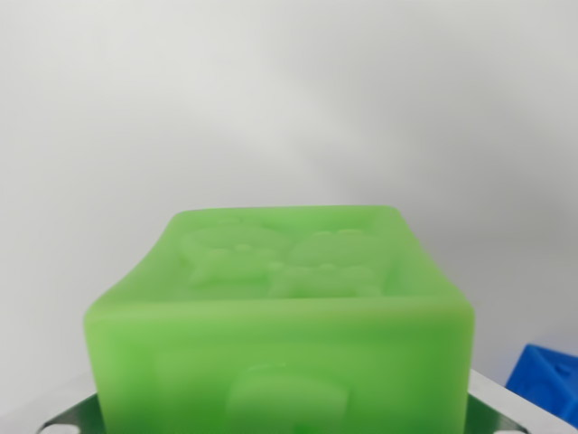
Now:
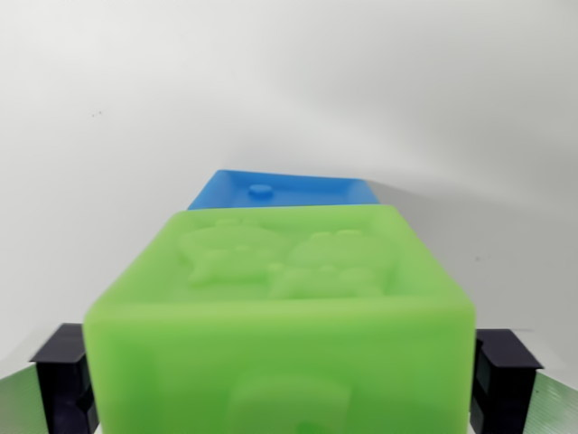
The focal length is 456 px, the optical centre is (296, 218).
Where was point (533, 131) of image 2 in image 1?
out of view
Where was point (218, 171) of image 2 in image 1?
[529, 345]
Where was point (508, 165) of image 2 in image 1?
out of view
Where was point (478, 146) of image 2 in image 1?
out of view
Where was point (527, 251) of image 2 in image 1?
out of view
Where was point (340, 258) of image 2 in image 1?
moved
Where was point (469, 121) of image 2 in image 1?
out of view
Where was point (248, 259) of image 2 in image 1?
moved
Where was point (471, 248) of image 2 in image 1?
out of view
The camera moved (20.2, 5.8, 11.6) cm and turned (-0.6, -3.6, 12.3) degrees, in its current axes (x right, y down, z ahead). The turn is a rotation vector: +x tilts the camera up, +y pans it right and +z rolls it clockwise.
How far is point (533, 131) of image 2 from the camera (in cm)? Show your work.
In image 1: out of view, so can't triangulate
Depth by eye ≈ 15.8 cm
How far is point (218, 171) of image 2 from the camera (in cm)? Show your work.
In image 1: (529, 345)
Lens distortion: small
Corrected for the turn = (529, 345) rotated by (0.6, 3.6, -12.3) degrees = (588, 287)
Shift in x = 588 − 218 = 370 px
Pixels from centre = 588 − 296 = 292 px
Depth = (focal length × move right − pixels from centre × move ahead) / shift = (456 × 20.2 − 292 × 11.6) / 370 = (9211.2 − 3387.2) / 370 = 5824 / 370 = 15.7 cm
